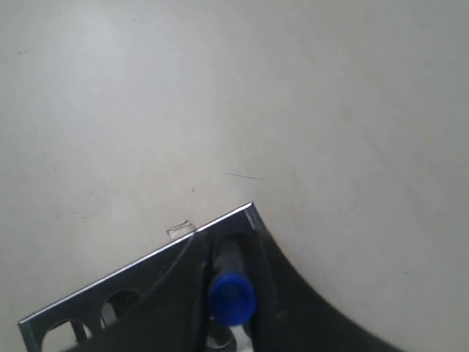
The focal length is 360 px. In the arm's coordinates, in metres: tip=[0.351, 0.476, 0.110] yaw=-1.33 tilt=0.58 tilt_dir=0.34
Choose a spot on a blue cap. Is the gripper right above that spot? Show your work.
Blue cap: at (231, 297)
Spot straight below the gripper: (231, 256)
Offset right in the image ≈ 0.001 m
Offset up in the image ≈ -0.008 m
Image right, in the arm's axes = (cos(yaw), sin(yaw)) = (cos(-1.33), sin(-1.33)) = (0.238, -0.971)
Image up, in the arm's axes = (-sin(yaw), cos(yaw)) = (0.971, 0.238)
Move = offset right · image right + offset up · image up = 0.001 · (0.238, -0.971) + (-0.008) · (0.971, 0.238) = (-0.008, -0.003) m
New position = tip + move = (0.351, 0.476) + (-0.008, -0.003) = (0.343, 0.473) m
Length of the move = √((-0.008)² + (-0.003)²) = 0.009 m
Lined up (within 0.02 m)? 0.009 < 0.02, so yes
